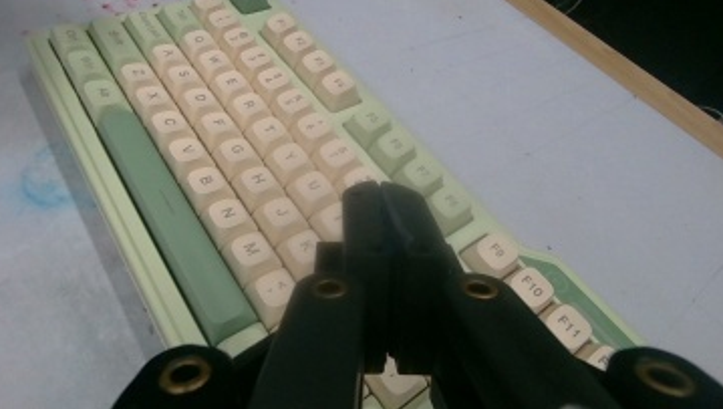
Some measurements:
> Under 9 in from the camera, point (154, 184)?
yes
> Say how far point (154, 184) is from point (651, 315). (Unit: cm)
My estimate is 24.8 cm.
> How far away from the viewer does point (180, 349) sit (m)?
Depth: 0.062 m.
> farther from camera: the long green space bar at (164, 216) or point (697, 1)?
Point (697, 1) is farther.
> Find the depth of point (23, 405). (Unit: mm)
Looks like 141 mm.
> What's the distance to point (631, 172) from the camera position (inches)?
The depth is 11.8 in.
